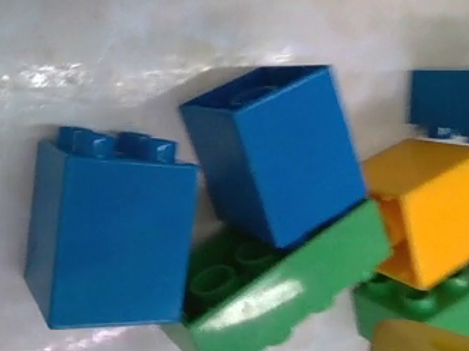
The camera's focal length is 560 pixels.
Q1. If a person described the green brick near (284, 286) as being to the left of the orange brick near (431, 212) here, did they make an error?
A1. No

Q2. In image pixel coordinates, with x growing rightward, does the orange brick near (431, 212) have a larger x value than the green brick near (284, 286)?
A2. Yes

